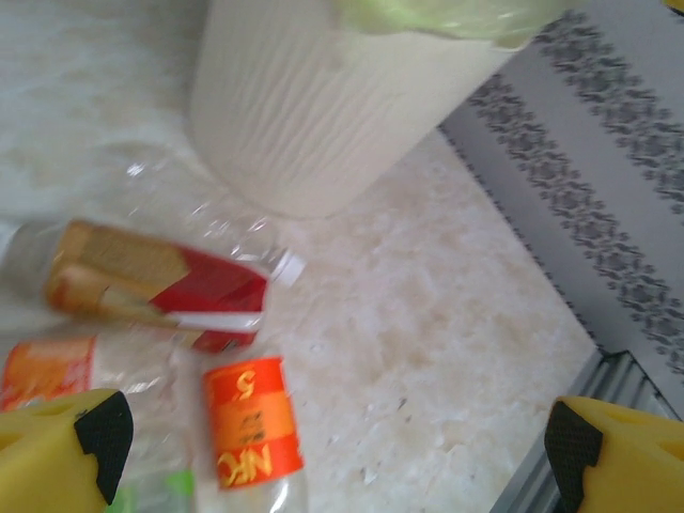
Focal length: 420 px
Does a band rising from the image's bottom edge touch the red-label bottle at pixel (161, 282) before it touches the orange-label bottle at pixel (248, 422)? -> no
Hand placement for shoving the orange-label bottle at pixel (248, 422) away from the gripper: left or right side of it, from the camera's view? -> right
